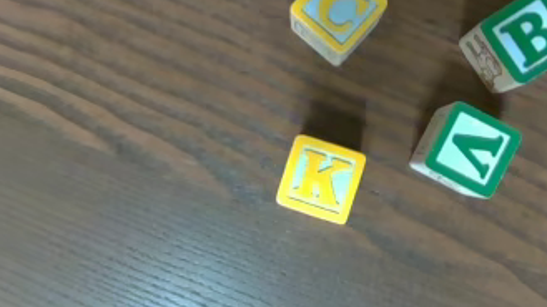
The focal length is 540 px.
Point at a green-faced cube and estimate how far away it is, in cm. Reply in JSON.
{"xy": [522, 40], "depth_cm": 21.5}
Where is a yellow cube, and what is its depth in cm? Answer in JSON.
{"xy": [323, 168], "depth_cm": 21.9}
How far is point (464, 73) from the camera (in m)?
0.25
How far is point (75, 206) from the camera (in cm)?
25.8
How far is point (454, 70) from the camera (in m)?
0.25
